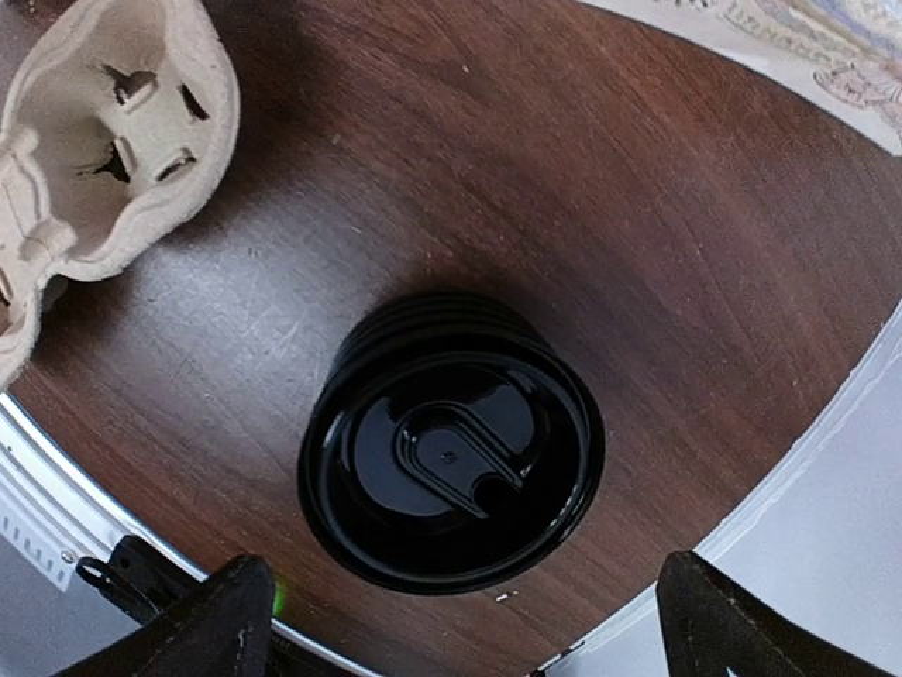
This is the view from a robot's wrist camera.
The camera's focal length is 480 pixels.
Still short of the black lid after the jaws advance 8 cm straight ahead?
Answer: no
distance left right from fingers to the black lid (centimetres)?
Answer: 0.3 cm to the left
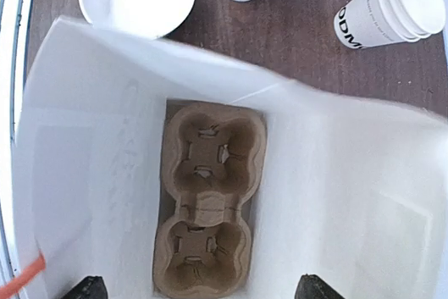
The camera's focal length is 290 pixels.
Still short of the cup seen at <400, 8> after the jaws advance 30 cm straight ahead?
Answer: no
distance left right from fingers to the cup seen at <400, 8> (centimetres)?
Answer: 20.7 cm to the right
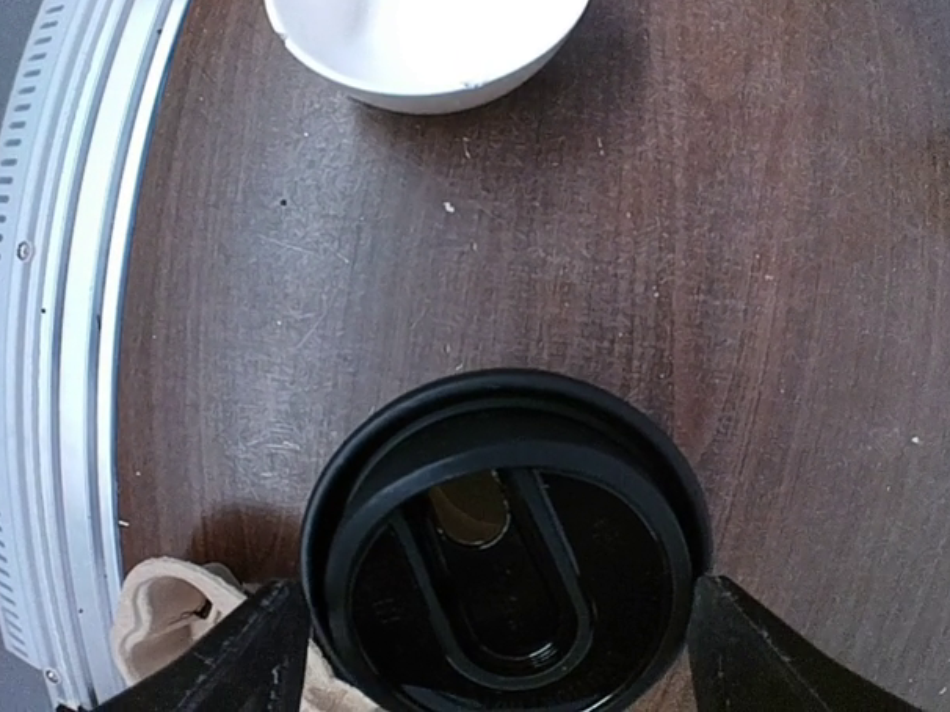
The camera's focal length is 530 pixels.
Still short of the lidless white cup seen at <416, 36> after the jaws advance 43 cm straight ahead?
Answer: no
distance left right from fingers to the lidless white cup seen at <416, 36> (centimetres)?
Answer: 3.4 cm to the left
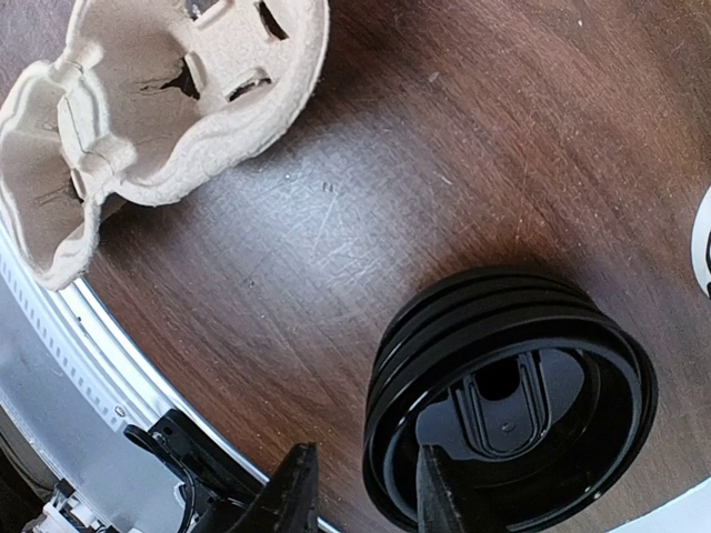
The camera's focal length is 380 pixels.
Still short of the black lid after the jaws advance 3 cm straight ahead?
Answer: no
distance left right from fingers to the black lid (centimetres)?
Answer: 3.9 cm to the right
